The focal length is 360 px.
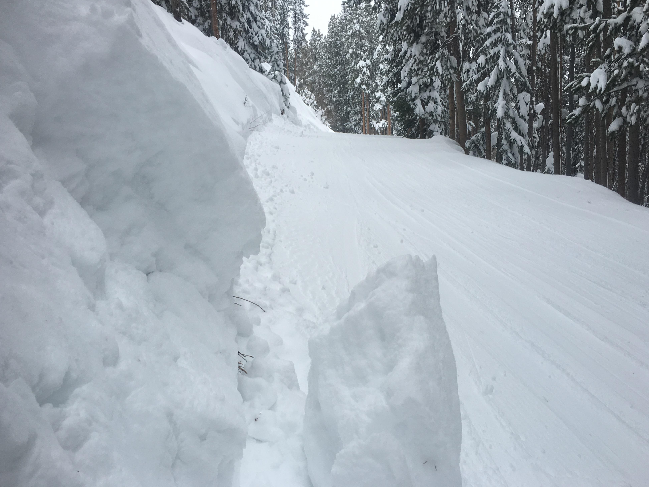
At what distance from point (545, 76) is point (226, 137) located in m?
22.4

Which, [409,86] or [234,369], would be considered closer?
[234,369]

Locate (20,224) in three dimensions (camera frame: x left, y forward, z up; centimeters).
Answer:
(126, 149, 8)

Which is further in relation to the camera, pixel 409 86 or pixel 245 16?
pixel 245 16

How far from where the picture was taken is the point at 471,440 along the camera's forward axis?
2661mm

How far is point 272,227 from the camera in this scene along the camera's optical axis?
6.29 metres

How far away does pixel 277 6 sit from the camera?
42429 millimetres

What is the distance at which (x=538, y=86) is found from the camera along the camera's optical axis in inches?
900

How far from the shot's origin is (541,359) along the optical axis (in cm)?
344

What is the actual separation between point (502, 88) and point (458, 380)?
14.8 metres

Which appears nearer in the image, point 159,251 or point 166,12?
point 159,251

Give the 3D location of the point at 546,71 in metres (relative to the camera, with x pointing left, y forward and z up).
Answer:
(-12.54, 20.44, 9.67)

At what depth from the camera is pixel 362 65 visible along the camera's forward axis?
3453 centimetres

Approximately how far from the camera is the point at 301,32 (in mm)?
52873

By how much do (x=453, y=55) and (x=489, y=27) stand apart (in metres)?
1.77

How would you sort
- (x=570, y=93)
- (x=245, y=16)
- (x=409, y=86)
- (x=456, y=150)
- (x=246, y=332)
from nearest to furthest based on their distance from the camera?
(x=246, y=332), (x=570, y=93), (x=456, y=150), (x=409, y=86), (x=245, y=16)

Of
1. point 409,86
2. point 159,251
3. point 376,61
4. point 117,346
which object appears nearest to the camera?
point 117,346

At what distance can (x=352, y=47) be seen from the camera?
35851 millimetres

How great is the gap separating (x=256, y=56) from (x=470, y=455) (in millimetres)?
26423

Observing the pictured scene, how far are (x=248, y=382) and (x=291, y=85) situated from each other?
39.0 m

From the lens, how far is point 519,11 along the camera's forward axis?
74.1ft

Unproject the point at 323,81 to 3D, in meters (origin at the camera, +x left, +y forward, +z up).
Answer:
(0.14, 45.10, 20.31)

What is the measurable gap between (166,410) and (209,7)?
26.0 m
